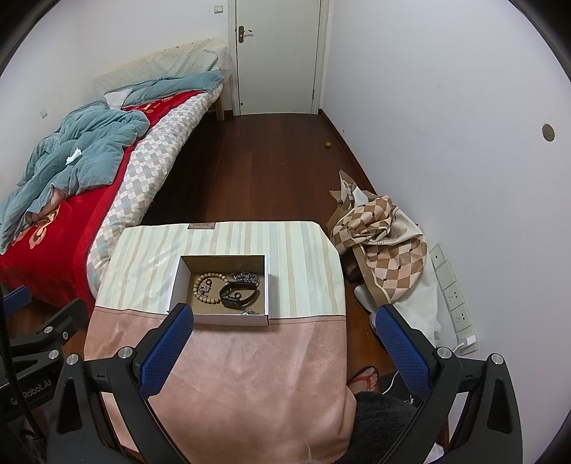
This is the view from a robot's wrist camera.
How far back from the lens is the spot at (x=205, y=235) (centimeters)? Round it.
52 centimeters
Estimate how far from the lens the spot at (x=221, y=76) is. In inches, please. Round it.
57 inches
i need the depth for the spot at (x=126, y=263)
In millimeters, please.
452 millimeters
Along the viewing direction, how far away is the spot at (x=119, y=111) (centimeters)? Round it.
75 centimeters
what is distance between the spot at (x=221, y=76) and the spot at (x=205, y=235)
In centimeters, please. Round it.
174 centimeters
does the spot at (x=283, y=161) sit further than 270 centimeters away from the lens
no
